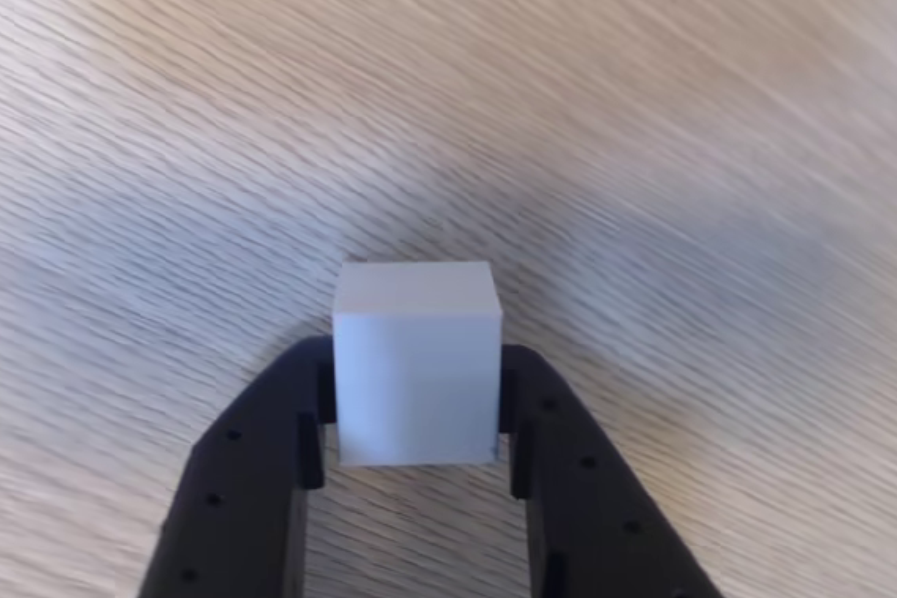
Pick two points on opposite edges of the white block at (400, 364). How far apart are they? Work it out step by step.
True size ≈ 3.2 cm
Edges: (334, 364), (500, 364)
Size in pixels = 500 - 334 = 166 px
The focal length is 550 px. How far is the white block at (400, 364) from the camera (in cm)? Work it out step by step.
Distance = focal length × true size / size in pixels = 550 × 3.2 / 166 = 10.6 cm
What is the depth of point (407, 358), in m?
0.10
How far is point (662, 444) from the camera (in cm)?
14.6
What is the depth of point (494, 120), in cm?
12.7
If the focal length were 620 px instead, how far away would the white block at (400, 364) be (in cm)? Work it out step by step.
Distance = focal length × true size / size in pixels = 620 × 3.2 / 166 = 12.0 cm
